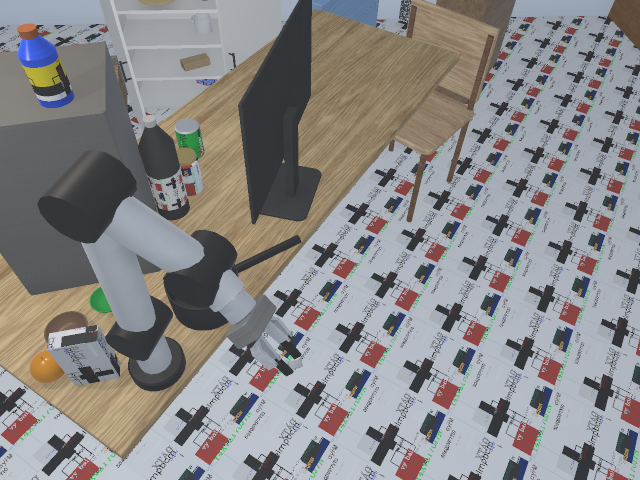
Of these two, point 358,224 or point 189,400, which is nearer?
point 189,400

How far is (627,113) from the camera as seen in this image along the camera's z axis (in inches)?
125.17

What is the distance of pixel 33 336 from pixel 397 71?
1494 millimetres

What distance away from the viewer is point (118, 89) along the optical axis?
1.166 m

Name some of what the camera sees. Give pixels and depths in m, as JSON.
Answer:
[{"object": "bottle", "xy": [163, 170], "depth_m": 1.296}]

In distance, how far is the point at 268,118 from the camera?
116.7 cm

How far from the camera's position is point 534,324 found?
218.5cm

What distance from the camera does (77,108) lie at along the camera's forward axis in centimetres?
95.4

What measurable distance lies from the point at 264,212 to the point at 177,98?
2.002 metres

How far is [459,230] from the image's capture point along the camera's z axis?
252.1 centimetres

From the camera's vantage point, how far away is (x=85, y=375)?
1.091m

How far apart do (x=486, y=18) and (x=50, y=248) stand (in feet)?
8.098

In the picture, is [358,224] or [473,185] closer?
[358,224]

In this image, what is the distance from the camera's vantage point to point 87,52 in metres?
1.080

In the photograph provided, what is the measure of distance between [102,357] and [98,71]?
1.904ft

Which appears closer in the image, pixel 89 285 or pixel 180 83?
pixel 89 285

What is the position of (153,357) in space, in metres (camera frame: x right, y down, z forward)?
(-0.341, 0.240, 1.052)

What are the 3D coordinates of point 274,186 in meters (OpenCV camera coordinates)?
(-0.134, -0.158, 1.516)
